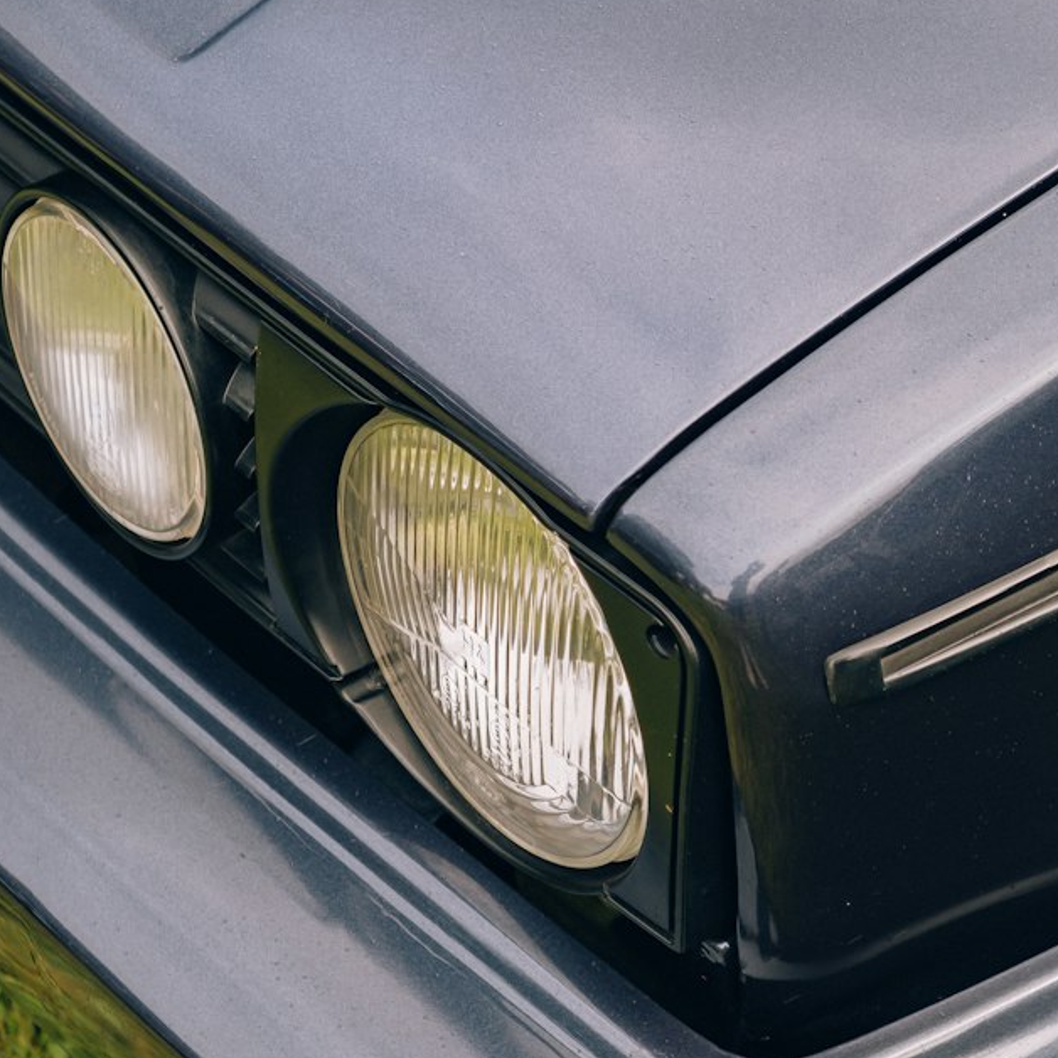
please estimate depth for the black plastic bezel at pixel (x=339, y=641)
~1.31m

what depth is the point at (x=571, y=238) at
~1.21m

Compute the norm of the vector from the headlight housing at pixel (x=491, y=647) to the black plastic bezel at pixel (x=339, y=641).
~0.08m

